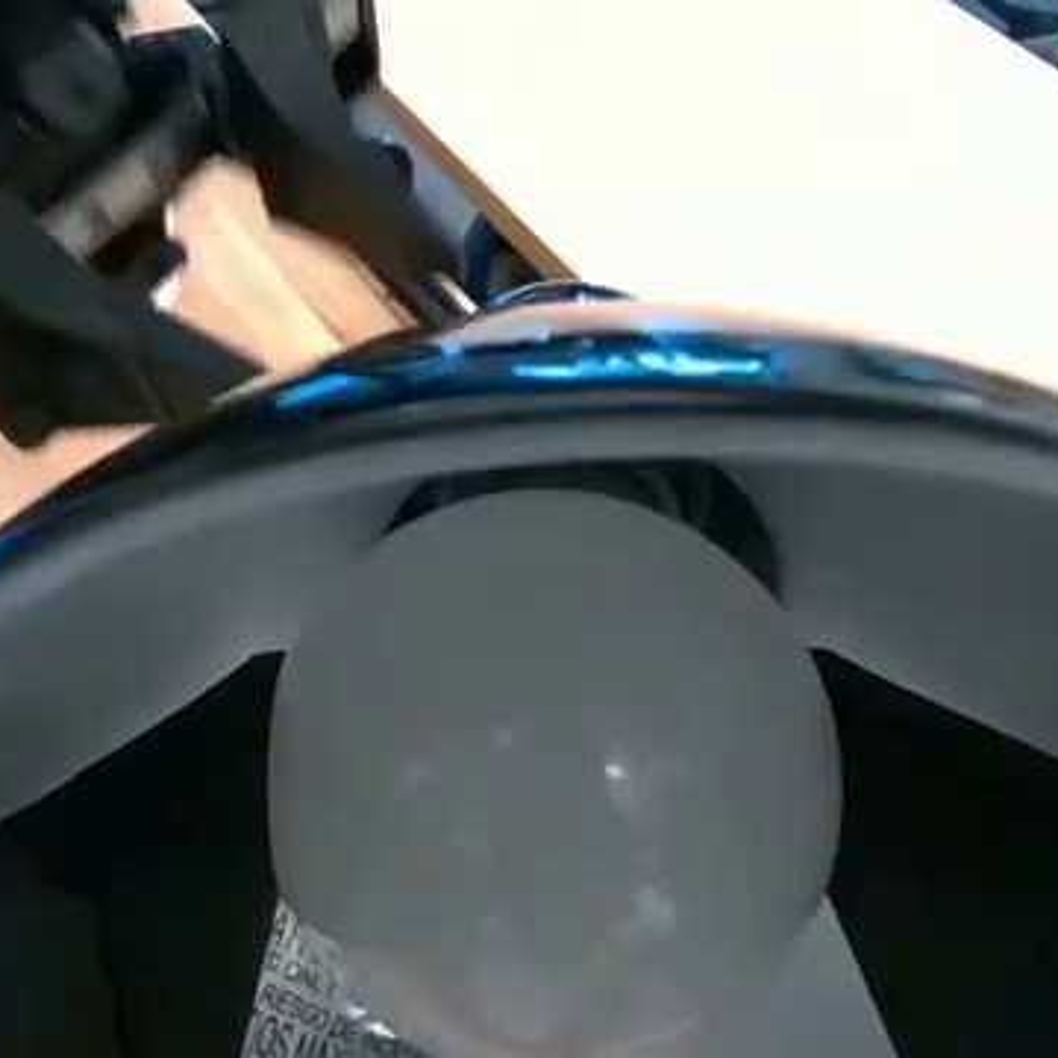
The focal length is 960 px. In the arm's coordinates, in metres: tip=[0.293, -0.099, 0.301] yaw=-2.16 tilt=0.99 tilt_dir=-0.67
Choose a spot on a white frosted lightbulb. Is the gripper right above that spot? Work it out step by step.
White frosted lightbulb: at (527, 739)
Spot straight below the gripper: (547, 696)
Gap right in the picture ≈ -0.006 m
Gap up in the picture ≈ -0.014 m
Picture right, in the arm's axes = (cos(yaw), sin(yaw)) = (cos(-2.16), sin(-2.16)) = (-0.556, -0.831)
Picture up, in the arm's axes = (-sin(yaw), cos(yaw)) = (0.831, -0.556)
Move = gap right × picture right + gap up × picture up = -0.006 × (-0.556, -0.831) + (-0.014) × (0.831, -0.556) = (-0.008, 0.013) m
New position = tip + move = (0.293, -0.099) + (-0.008, 0.013) = (0.285, -0.086) m
Length of the move = √((-0.008)² + 0.013²) = 0.015 m
Lined up (within 0.02 m)? 0.015 < 0.02, so yes
